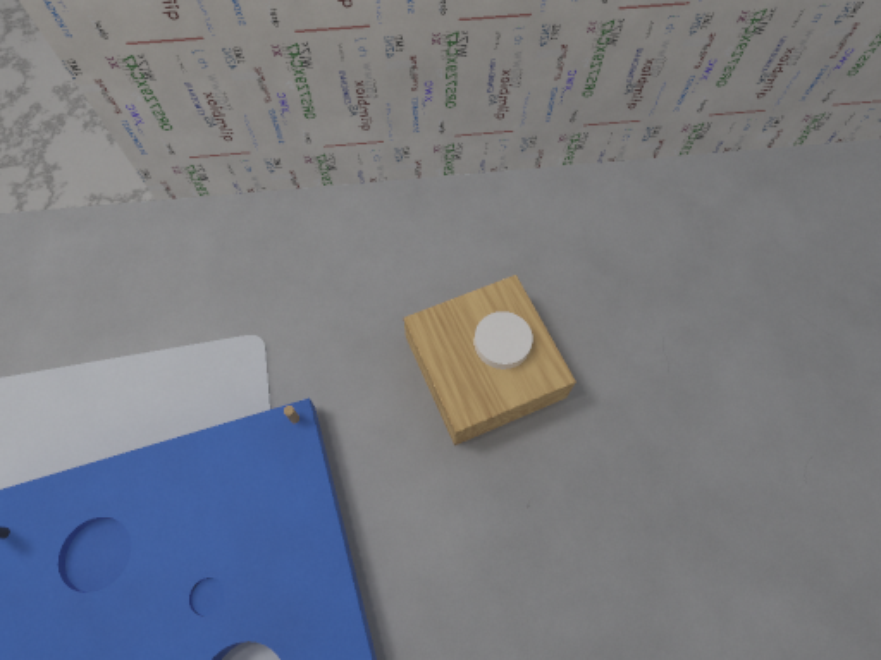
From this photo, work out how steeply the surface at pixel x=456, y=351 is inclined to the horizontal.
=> Roughly 0°
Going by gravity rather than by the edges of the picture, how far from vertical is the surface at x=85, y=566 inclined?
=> Roughly 90°
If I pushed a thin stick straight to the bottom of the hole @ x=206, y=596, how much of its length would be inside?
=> Roughly 0.4 centimeters
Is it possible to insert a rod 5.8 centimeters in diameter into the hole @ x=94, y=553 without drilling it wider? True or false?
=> False
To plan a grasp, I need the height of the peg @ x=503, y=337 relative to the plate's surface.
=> Roughly 0.8 centimeters
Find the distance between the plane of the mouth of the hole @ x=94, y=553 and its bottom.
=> Roughly 0.7 centimeters
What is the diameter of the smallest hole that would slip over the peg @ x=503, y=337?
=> Roughly 3.4 centimeters
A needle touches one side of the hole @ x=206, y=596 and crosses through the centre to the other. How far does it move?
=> Roughly 1.8 centimeters
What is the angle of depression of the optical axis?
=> Roughly 65°
